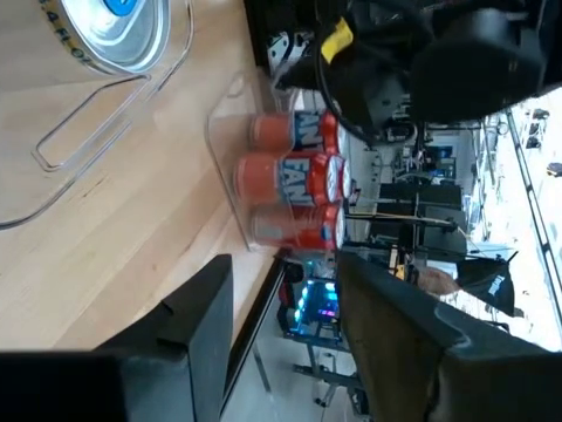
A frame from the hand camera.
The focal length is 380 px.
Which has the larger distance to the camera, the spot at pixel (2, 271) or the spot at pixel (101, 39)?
the spot at pixel (2, 271)
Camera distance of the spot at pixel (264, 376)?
2477 mm
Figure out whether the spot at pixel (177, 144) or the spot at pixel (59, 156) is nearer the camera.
the spot at pixel (59, 156)
